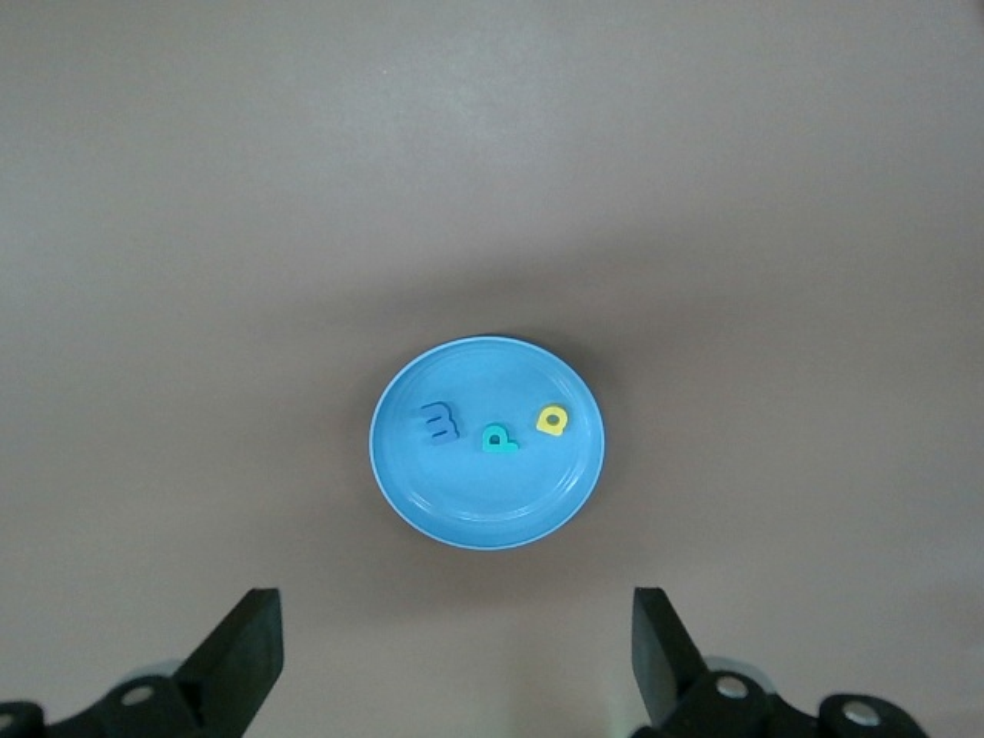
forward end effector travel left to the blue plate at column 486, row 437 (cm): 34.8
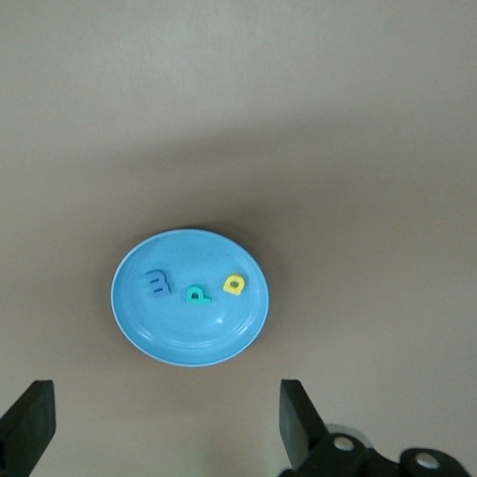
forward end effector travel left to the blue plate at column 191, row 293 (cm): 32.7
